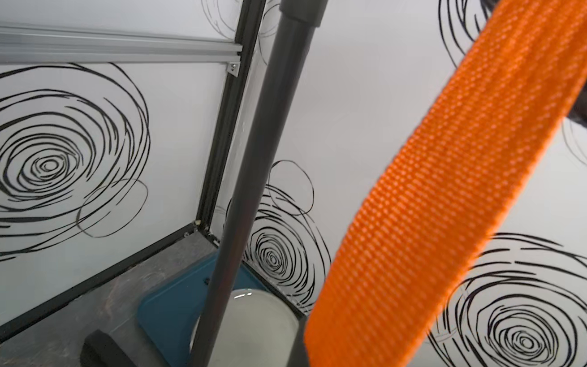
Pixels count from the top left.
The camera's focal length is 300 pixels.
Out of pixel (256, 150) and pixel (581, 215), closest to the camera is pixel (256, 150).
Seen from the camera, pixel (571, 298) lies at a depth of 41.7 cm.
Of pixel (48, 36) and pixel (325, 187), the camera is closer to pixel (48, 36).
The range from the camera to pixel (146, 8) is 42.6 cm.
A string stretched from pixel (581, 215) to pixel (256, 150) would measure 45.4 cm.
